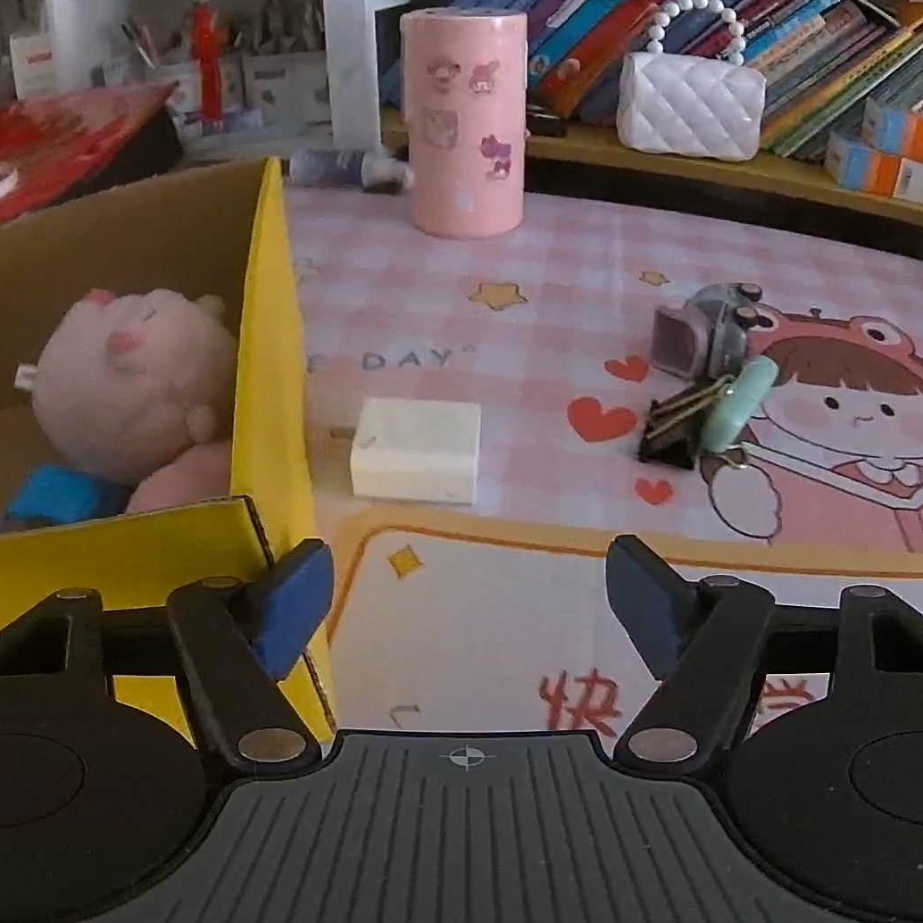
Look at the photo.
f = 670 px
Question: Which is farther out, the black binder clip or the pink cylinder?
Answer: pink cylinder

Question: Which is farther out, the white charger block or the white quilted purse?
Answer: white quilted purse

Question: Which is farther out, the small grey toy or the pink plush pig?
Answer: small grey toy

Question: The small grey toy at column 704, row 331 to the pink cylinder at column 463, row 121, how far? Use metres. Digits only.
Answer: 0.219

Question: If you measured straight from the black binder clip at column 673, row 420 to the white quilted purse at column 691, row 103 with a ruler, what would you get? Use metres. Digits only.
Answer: 0.338

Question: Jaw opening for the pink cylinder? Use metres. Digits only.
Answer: 0.085

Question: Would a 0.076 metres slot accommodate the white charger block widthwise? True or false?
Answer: true

